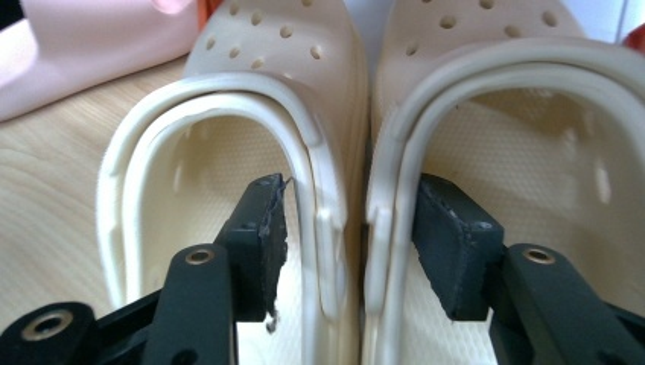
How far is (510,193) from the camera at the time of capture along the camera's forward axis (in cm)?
12.8

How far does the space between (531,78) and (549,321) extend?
0.055 meters

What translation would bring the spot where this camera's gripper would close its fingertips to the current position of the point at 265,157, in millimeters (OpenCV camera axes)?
(-38, -19, 57)

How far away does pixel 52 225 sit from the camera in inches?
8.89

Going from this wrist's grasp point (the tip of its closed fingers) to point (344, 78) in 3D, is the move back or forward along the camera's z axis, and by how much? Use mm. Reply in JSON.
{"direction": "forward", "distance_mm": 37}

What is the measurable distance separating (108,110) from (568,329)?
315 mm

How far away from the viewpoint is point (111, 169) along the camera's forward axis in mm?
109

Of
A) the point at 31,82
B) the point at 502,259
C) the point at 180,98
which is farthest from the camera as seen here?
the point at 31,82

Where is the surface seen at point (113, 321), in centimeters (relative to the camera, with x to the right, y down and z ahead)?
(-3.9, 2.6, 6.1)

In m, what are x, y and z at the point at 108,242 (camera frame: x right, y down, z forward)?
(-0.078, 0.022, 0.120)

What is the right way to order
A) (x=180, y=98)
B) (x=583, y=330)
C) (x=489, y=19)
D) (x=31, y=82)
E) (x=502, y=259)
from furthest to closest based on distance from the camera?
(x=31, y=82)
(x=489, y=19)
(x=180, y=98)
(x=502, y=259)
(x=583, y=330)

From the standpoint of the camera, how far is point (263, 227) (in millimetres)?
76

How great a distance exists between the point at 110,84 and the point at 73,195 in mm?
106

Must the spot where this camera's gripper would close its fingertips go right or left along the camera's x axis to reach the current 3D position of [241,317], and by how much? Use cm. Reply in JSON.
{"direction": "left", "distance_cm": 2.7}

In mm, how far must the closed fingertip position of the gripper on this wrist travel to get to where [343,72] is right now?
69

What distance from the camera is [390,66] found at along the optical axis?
5.37 inches

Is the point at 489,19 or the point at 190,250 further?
the point at 489,19

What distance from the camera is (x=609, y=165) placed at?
0.097m

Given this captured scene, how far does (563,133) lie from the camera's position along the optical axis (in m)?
0.118

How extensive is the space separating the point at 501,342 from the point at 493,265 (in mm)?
16

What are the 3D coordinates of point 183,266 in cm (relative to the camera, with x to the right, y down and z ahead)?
(-2.8, 1.7, 6.6)

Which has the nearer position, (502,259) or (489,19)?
(502,259)

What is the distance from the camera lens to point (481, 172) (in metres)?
0.134

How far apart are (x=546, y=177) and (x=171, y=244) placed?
0.159 metres

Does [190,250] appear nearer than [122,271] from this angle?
Yes

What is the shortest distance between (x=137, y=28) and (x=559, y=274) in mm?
297

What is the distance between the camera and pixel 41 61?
25.6cm
